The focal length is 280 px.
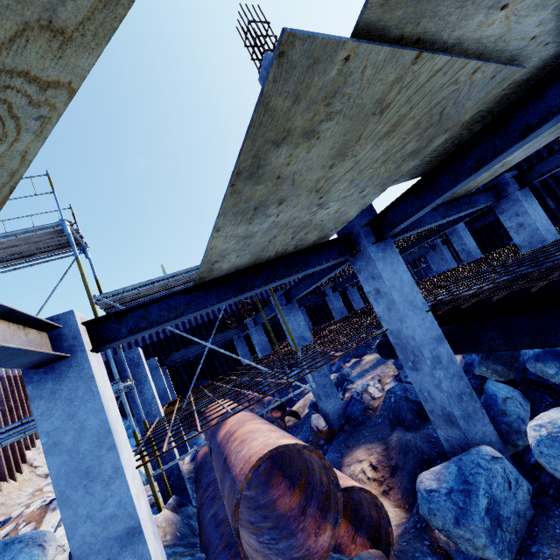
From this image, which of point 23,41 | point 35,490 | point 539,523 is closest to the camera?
point 23,41

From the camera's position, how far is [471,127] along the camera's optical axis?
10.1ft

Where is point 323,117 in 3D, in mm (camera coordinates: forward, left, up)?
(1757, -272, 1018)

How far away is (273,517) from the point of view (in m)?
4.11

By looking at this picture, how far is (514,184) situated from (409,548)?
8046 millimetres

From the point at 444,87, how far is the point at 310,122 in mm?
1111

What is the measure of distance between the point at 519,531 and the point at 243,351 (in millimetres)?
15863

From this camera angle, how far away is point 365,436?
7.86m

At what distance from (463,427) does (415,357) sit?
1.23 meters

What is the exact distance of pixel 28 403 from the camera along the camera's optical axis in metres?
13.2

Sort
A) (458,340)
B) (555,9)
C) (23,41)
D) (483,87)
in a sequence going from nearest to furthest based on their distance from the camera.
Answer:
(23,41), (555,9), (483,87), (458,340)

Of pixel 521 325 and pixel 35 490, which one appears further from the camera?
pixel 35 490

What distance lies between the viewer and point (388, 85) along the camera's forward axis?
5.69 feet

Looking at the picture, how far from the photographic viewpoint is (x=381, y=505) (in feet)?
13.1

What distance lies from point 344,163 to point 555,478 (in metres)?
5.32

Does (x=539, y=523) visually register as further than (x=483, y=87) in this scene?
Yes

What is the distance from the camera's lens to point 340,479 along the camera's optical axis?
416 cm

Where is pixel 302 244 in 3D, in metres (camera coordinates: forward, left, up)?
(4.45, -0.35, 0.56)

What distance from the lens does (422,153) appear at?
9.91 feet

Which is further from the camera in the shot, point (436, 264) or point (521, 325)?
point (436, 264)

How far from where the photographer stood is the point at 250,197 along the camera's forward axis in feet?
7.58

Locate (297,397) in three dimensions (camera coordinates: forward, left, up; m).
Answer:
(15.75, -1.01, -6.62)

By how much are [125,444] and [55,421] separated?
83cm
